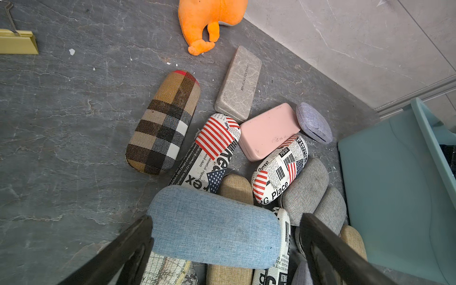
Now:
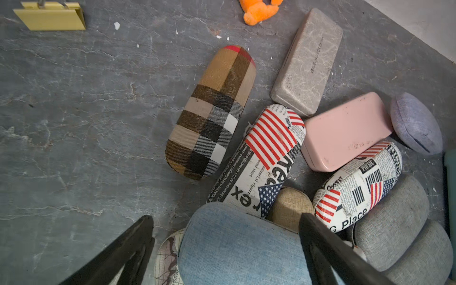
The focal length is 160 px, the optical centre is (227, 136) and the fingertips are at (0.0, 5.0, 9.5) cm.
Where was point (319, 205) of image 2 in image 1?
[254, 183]
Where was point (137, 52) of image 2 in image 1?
[93, 74]
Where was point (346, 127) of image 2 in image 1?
[269, 127]
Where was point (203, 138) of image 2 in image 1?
[159, 140]
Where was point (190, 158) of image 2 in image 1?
[149, 156]
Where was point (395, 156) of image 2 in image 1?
[301, 144]
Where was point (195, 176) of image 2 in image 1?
[154, 171]
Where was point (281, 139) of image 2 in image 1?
[222, 137]
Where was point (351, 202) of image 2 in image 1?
[275, 178]
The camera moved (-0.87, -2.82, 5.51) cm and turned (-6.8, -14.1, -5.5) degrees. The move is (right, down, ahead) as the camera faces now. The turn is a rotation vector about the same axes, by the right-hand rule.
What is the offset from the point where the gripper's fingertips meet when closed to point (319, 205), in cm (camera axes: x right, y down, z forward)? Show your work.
In image 1: (254, 183)
Lens distortion: small
Corrected for the turn = (254, 183) rotated by (6.8, 14.1, 5.5) degrees = (292, 170)
Parallax in y = 170 - 205 = -35 px
Pixels from centre = 170 - 136 = 34 px
Depth = (focal length * move down - pixels from centre * move ahead) / parallax = (160 * (-2.82) - 34 * 5.51) / (-35) = (-451.2 - 187.34) / (-35) = -638.54 / (-35) = 18.2 cm
Right of the camera ~ 10.5 cm
Down from the camera ~ 7.4 cm
Offset = (right, down, depth) - fingertips = (10.5, 7.4, 18.2) - (0.0, 5.0, 9.5) = (10.5, 2.4, 8.7) cm
If I closed now, would that point be between the fingertips? no
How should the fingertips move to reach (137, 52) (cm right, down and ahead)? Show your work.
In image 1: (93, 74)
Lens distortion: small
Corrected for the turn = (93, 74) rotated by (6.8, 14.1, 5.5) degrees = (151, 53)
Parallax in x = 151 - 137 = 14 px
Pixels from centre = 151 - 227 = -76 px
Depth = (focal length * move right - pixels from centre * move ahead) / parallax = (160 * (-0.87) - (-76) * 5.51) / 14 = (-139.2 - (-418.76)) / 14 = 279.56 / 14 = 20.0 cm
Right of the camera ~ -11.3 cm
Down from the camera ~ -9.8 cm
Offset = (right, down, depth) - fingertips = (-11.3, -9.8, 20.0) - (0.0, 5.0, 9.5) = (-11.3, -14.8, 10.5) cm
If I closed now, would that point be between the fingertips? no
